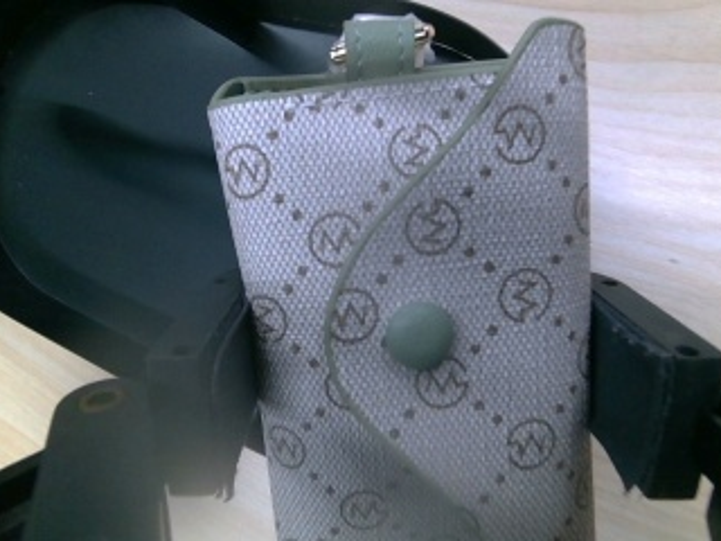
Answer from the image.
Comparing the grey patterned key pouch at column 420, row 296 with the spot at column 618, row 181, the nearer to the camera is the grey patterned key pouch at column 420, row 296.
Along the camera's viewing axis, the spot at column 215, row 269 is 8.0 in out.
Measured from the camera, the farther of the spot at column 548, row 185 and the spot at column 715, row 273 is the spot at column 715, row 273.
